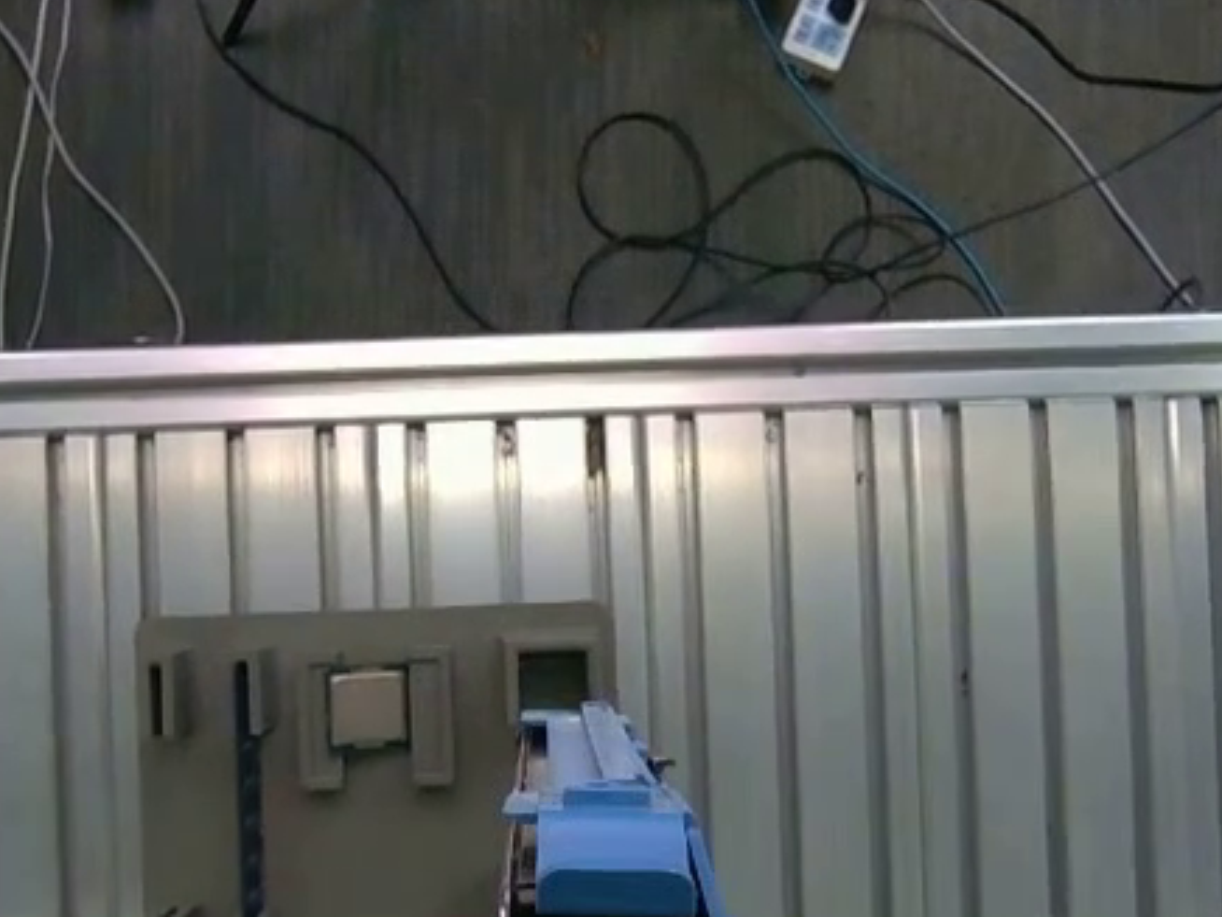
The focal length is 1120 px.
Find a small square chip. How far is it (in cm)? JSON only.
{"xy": [371, 702], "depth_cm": 47.4}
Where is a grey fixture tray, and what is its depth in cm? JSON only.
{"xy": [290, 851], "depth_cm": 48.0}
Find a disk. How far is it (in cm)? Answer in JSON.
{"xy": [598, 792], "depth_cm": 14.3}
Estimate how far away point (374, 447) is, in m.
0.498
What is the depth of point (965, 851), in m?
0.495
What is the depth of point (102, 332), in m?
1.339
